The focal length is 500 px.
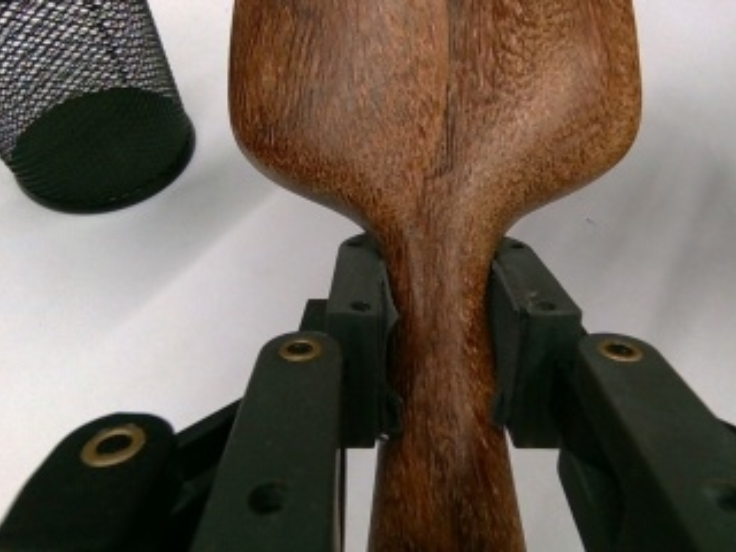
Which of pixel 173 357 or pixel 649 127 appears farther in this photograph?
pixel 649 127

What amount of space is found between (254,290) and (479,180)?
0.473ft

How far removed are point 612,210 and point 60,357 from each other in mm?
246

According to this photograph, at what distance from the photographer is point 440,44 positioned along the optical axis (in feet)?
0.288

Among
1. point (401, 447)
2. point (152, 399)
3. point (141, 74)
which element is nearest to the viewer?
point (401, 447)

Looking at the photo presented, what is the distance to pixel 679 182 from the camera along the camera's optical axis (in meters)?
0.245

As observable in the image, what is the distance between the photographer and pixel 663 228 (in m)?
0.229

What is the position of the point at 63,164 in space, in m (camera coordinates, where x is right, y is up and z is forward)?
(-0.128, 0.047, 0.217)

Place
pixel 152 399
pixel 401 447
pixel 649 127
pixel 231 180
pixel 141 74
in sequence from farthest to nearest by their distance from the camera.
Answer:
1. pixel 649 127
2. pixel 231 180
3. pixel 141 74
4. pixel 152 399
5. pixel 401 447

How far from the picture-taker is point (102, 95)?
0.202 m

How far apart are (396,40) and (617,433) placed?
0.238 ft

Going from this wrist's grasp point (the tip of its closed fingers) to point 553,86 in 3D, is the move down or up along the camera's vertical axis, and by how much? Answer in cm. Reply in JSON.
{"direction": "up", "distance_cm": 3.5}

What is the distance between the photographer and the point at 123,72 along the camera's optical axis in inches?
7.88

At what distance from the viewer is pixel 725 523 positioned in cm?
4.3

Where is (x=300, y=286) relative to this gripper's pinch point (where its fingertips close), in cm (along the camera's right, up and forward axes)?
(-4.5, -0.2, 10.1)

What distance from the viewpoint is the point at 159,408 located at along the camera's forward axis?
7.22 inches

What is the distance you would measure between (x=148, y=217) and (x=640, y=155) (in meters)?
0.248

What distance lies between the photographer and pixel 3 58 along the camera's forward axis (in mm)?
181

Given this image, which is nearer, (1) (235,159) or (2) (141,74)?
(2) (141,74)

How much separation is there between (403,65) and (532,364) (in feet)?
0.183

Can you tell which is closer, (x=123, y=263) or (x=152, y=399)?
(x=152, y=399)

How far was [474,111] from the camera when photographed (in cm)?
8.6

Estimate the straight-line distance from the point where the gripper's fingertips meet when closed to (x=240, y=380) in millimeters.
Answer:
108

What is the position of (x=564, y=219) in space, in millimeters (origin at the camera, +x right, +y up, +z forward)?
(94, 27, 232)

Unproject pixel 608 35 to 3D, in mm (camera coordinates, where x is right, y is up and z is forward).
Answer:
(42, 43, 85)

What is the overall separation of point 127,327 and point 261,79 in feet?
0.476

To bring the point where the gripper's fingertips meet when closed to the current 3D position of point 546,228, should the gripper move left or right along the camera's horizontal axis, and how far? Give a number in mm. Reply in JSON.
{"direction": "right", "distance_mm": 67}
